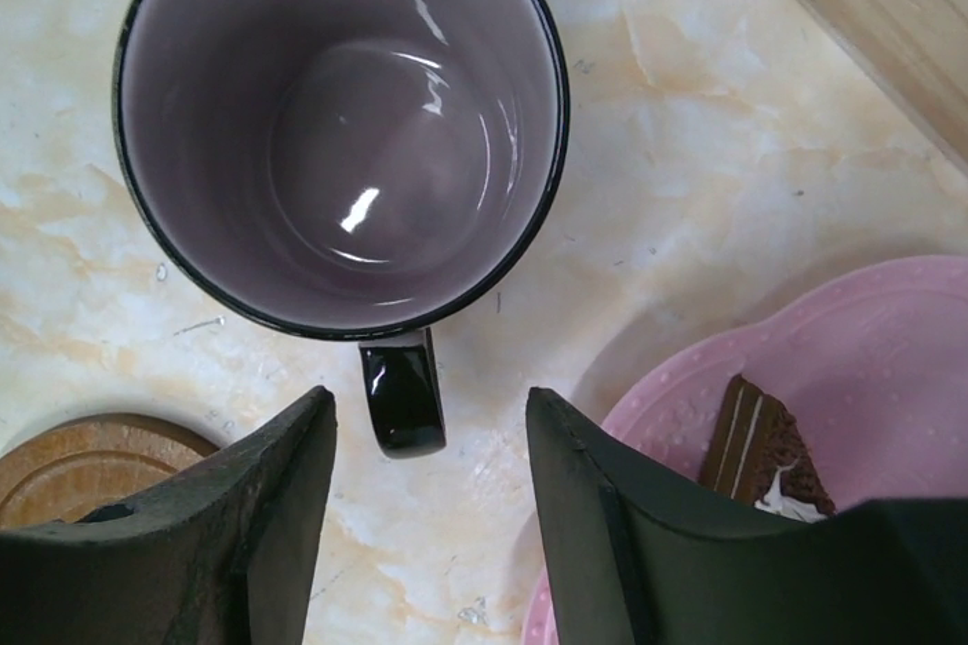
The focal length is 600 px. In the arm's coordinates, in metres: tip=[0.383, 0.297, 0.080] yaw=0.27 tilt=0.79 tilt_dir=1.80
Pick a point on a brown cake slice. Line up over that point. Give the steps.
Brown cake slice: pixel (756, 445)
Spot straight below the gripper: (434, 400)
Offset right in the image ≈ 0.100 m
Offset up in the image ≈ -0.021 m
Image right, in the arm's axes = (cos(yaw), sin(yaw)) = (cos(0.27), sin(0.27)) = (0.964, 0.267)
Image up, in the arm's axes = (-sin(yaw), cos(yaw)) = (-0.267, 0.964)
Move = offset right × image right + offset up × image up = 0.100 × (0.964, 0.267) + (-0.021) × (-0.267, 0.964) = (0.102, 0.006) m
New position = tip + move = (0.383, 0.297) + (0.102, 0.006) = (0.485, 0.303) m
Distance to move = √(0.102² + 0.006²) = 0.102 m
Already lined up (within 0.02 m)? 0.102 ≥ 0.02, so no
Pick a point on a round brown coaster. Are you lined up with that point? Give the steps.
Round brown coaster: pixel (102, 458)
Spot straight below the gripper: (434, 400)
Offset right in the image ≈ -0.112 m
Offset up in the image ≈ -0.032 m
Image right, in the arm's axes = (cos(yaw), sin(yaw)) = (cos(0.27), sin(0.27)) = (0.964, 0.267)
Image up, in the arm's axes = (-sin(yaw), cos(yaw)) = (-0.267, 0.964)
Move = offset right × image right + offset up × image up = -0.112 × (0.964, 0.267) + (-0.032) × (-0.267, 0.964) = (-0.099, -0.061) m
New position = tip + move = (0.383, 0.297) + (-0.099, -0.061) = (0.284, 0.236) m
Distance to move = √((-0.099)² + (-0.061)²) = 0.116 m
Lined up (within 0.02 m)? 0.116 ≥ 0.02, so no
